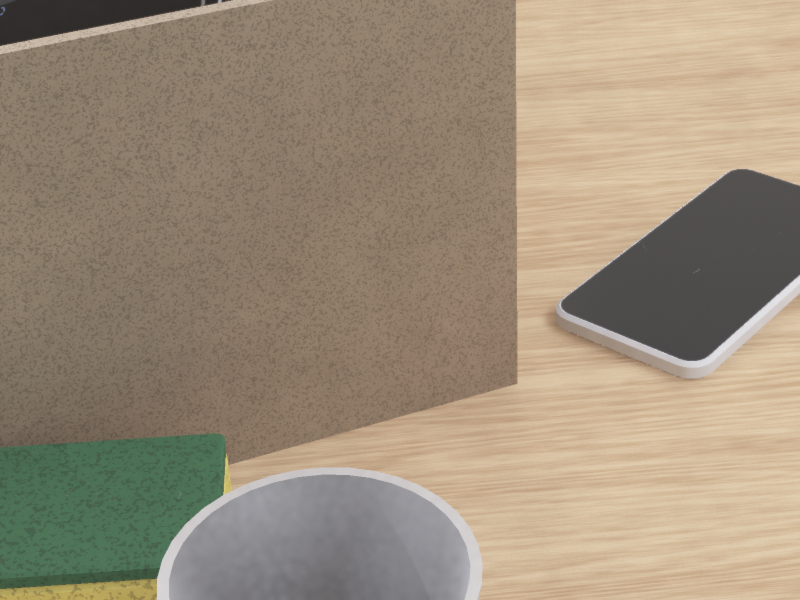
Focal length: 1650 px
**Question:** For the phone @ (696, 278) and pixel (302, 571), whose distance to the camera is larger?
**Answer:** the phone @ (696, 278)

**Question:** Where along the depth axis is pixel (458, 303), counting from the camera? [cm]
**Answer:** 58.6 centimeters

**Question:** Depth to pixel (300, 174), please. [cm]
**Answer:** 53.4 centimeters

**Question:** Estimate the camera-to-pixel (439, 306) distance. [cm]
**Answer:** 58.3 centimeters

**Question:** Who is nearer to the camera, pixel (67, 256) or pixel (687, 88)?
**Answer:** pixel (67, 256)

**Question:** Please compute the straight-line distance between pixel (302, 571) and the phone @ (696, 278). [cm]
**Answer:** 26.3 centimeters

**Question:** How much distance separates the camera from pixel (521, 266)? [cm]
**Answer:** 68.4 centimeters

